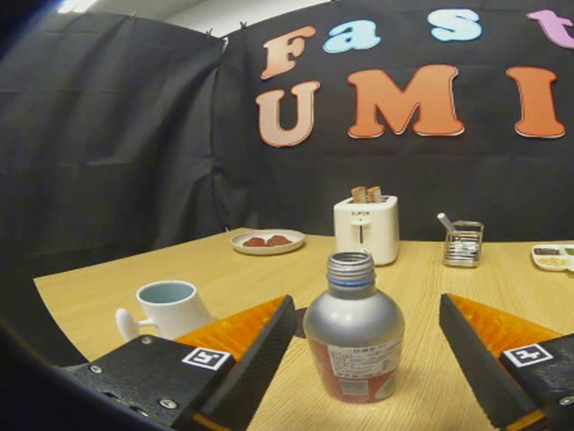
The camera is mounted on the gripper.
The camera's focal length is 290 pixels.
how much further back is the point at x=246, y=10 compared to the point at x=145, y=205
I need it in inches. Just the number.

6.4

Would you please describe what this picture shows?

A gripper is positioned around an open silver bottle on a wooden table, with a mug, a toaster holding bread, a plate of food and other items in front of a black curtain with colorful letters.

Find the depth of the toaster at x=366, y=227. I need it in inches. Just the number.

23.7

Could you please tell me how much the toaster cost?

I'm sorry, but the toaster's price can't be told from the photo.

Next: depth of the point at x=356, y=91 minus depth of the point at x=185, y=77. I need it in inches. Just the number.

-6.5

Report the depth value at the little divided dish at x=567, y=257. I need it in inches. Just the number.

15.2

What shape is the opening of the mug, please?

It is round.

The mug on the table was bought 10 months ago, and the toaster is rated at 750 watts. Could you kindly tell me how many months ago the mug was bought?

10 months ago.

